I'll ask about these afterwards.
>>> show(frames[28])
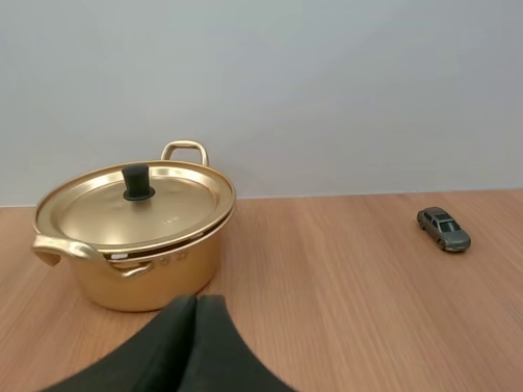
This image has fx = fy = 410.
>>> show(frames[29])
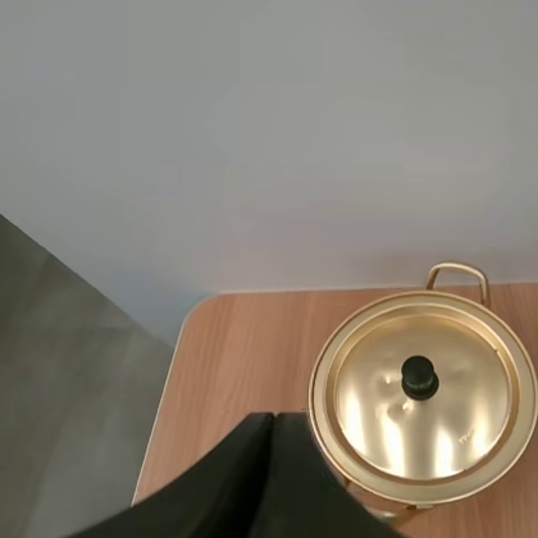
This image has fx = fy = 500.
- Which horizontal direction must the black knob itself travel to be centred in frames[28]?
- right
